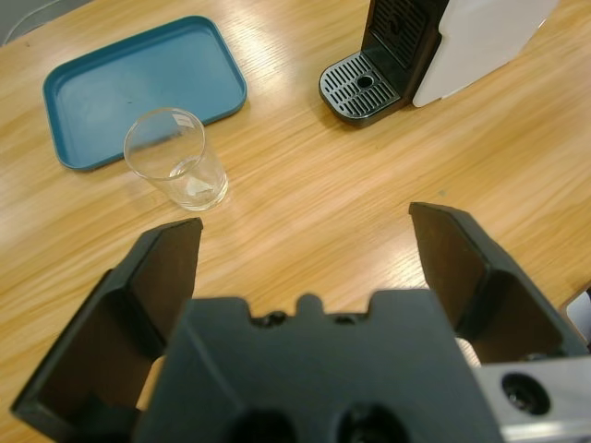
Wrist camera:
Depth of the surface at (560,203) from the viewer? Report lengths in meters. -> Roughly 0.312m.
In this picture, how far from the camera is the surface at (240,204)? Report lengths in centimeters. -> I'd say 31.4cm.
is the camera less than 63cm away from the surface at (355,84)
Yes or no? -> Yes
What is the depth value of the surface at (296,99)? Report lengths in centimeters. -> About 35.0cm.
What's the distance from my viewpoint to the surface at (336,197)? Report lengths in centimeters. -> Roughly 31.6cm.
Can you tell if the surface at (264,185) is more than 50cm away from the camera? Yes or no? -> No
